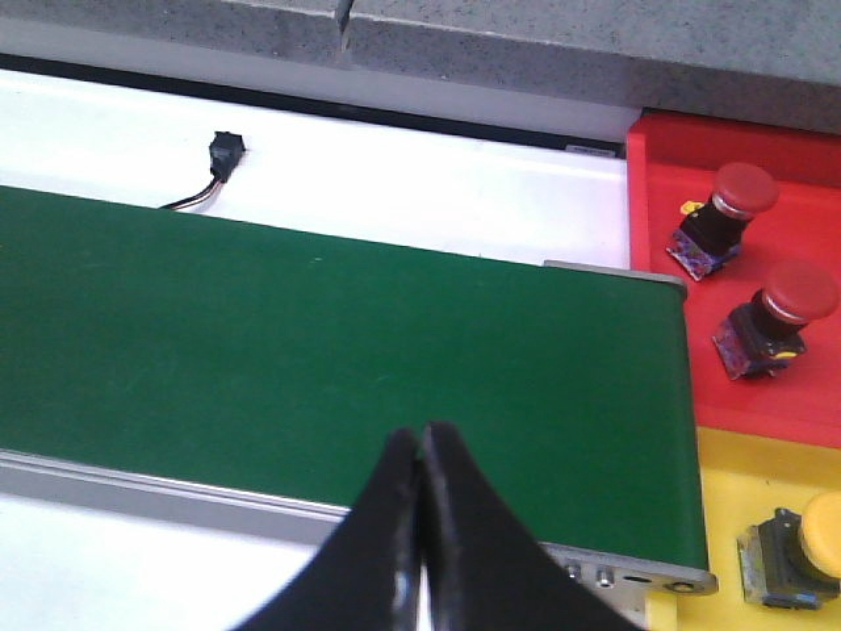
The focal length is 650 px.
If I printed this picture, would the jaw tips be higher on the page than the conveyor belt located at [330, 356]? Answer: No.
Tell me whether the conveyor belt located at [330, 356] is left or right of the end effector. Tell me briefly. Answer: I'm going with left.
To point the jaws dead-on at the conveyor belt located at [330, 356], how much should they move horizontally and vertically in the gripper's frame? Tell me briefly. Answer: Shift 4.7 cm to the left and 6.7 cm down.
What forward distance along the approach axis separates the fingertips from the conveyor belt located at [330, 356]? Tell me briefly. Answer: Looks like 19.0 cm.
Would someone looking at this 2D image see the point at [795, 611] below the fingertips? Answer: Yes.
